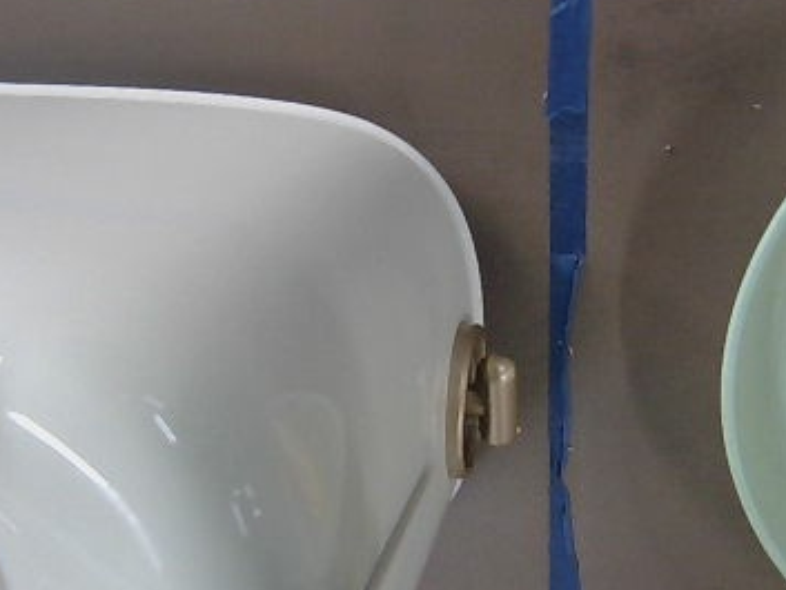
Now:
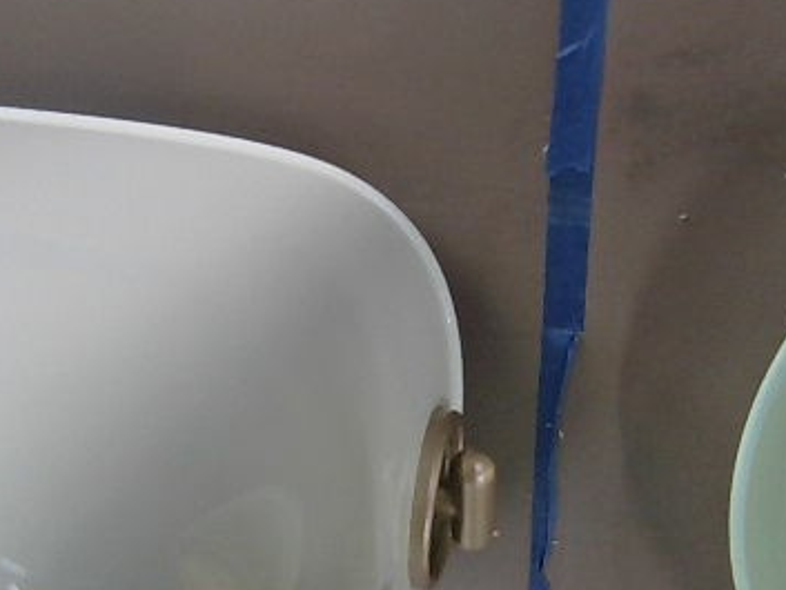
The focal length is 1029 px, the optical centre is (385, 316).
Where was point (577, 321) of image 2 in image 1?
[580, 247]
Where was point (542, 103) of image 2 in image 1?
[540, 55]
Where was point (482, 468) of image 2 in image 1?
[504, 369]
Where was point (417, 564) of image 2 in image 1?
[453, 455]
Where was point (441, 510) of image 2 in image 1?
[471, 410]
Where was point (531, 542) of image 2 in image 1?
[549, 451]
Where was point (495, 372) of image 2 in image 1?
[510, 299]
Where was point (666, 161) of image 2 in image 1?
[650, 99]
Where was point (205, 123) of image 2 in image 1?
[245, 92]
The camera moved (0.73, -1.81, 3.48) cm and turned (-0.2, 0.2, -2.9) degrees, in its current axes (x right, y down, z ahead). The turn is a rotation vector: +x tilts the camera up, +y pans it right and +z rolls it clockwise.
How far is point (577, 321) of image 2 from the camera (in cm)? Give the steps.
Match in image 1: (580, 247)
Lens distortion: small
Corrected for the turn = (580, 247) rotated by (0.2, -0.2, 2.9) degrees = (580, 253)
Shift in y = 253 − 321 = -68 px
Pixels from centre = 253 − 316 = -63 px
Depth = (focal length × move down − pixels from centre × move ahead) ÷ shift = (1029 × (-1.81) − (-63) × 3.48) ÷ (-68) = (-1862.49 − (-219.24)) ÷ (-68) = -1643.25 ÷ (-68) = 24.2 cm
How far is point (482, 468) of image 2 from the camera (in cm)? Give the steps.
Match in image 1: (504, 369)
Lens distortion: small
Corrected for the turn = (504, 369) rotated by (0.2, -0.2, 2.9) degrees = (498, 371)
Shift in y = 371 − 468 = -97 px
Pixels from centre = 371 − 316 = 55 px
Depth = (focal length × move down − pixels from centre × move ahead) ÷ shift = (1029 × (-1.81) − 55 × 3.48) ÷ (-97) = (-1862.49 − 191.4) ÷ (-97) = -2053.89 ÷ (-97) = 21.2 cm
